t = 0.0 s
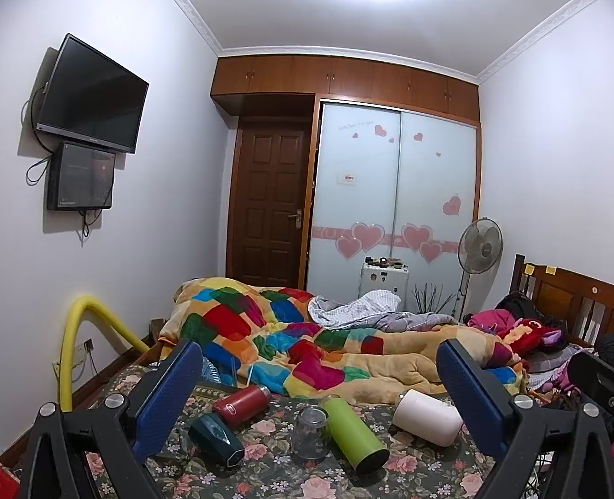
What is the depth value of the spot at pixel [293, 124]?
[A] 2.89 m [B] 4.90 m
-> [A] 2.89 m
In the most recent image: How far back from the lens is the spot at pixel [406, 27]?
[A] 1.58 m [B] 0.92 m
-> [A] 1.58 m
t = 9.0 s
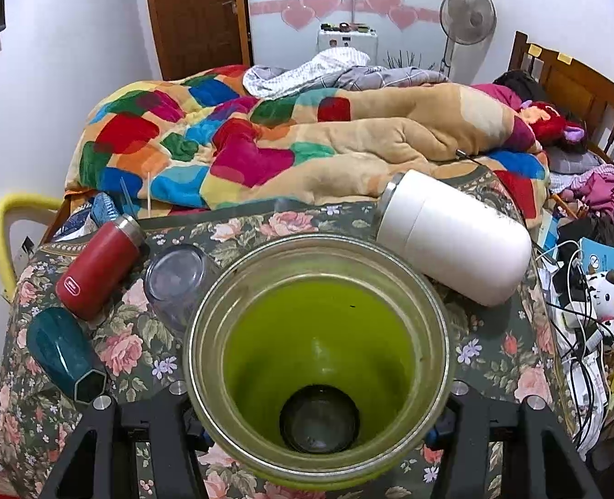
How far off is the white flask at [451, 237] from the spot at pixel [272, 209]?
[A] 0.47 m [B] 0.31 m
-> [B] 0.31 m
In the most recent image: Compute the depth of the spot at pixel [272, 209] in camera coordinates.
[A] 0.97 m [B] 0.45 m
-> [B] 0.45 m
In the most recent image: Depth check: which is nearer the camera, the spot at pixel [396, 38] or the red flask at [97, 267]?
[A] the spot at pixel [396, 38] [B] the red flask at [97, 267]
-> [B] the red flask at [97, 267]
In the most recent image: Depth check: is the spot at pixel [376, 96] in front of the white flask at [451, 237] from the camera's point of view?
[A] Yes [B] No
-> [B] No
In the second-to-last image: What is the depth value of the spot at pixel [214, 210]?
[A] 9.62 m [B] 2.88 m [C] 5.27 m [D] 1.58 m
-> [B] 2.88 m
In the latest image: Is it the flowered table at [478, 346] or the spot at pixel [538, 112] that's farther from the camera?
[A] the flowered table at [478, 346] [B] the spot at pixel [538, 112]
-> [B] the spot at pixel [538, 112]
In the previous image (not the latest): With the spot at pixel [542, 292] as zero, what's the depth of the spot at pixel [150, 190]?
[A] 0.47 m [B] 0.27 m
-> [A] 0.47 m
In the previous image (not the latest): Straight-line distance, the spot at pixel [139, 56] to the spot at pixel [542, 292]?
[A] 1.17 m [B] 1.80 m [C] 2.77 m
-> [C] 2.77 m
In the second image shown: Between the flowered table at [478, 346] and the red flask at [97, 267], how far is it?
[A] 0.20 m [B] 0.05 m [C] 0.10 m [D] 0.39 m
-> [D] 0.39 m
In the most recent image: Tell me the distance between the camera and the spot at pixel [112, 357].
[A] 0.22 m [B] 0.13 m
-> [A] 0.22 m
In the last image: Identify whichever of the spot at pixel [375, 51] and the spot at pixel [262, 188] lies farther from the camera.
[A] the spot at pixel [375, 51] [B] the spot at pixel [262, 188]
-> [A] the spot at pixel [375, 51]
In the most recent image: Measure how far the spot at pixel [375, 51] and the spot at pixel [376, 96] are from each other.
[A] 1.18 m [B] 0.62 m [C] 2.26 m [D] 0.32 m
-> [A] 1.18 m
